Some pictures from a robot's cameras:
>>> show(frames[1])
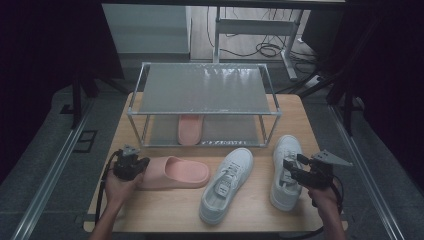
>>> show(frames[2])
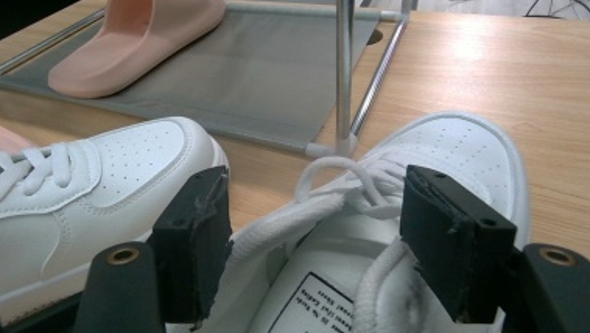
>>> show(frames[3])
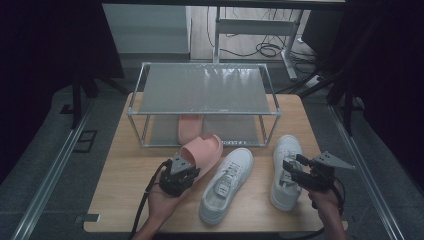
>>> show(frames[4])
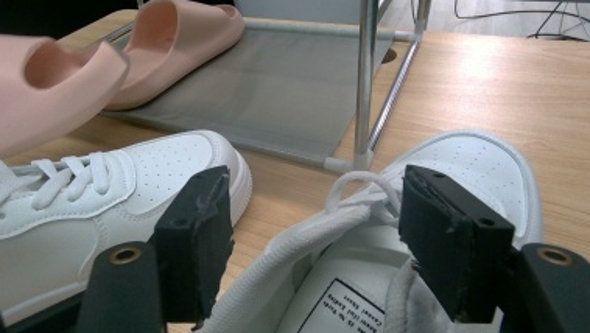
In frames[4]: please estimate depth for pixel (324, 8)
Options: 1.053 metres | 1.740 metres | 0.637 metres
1.740 metres

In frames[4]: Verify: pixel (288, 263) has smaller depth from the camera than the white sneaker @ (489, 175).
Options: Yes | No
Yes

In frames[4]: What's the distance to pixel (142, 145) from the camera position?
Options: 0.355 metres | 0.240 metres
0.240 metres

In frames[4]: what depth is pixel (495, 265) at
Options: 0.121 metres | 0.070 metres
0.070 metres

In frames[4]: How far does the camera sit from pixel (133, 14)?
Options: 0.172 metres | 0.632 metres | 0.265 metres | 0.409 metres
0.632 metres

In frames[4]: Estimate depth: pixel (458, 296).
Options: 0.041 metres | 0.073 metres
0.073 metres

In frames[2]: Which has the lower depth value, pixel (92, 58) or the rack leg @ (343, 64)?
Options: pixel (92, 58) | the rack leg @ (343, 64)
the rack leg @ (343, 64)

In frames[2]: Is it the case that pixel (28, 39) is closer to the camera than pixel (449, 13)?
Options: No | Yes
No

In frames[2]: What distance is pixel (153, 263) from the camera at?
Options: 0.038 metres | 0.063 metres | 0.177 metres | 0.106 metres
0.063 metres

